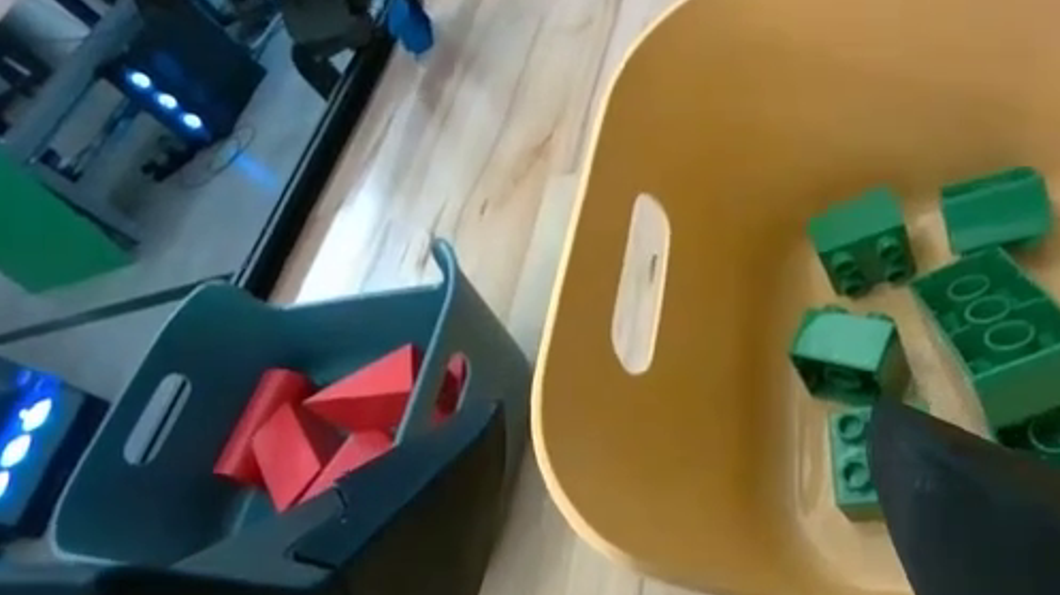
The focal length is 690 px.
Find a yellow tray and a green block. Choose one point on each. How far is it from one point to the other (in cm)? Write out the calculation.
Yellow tray: at (909, 56), depth ≈ 22.8 cm
Green block: at (858, 233), depth ≈ 25.0 cm
Difference across the image ≈ 5.7 cm
Depth difference = 25.0 - 22.8 = 2.2 cm
Distance = sqrt(difference across the image^2 + depth difference^2) = sqrt(5.7^2 + 2.2^2) = 6.1 cm
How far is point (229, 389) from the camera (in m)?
0.375
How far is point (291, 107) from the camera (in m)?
2.960
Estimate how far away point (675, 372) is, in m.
0.212
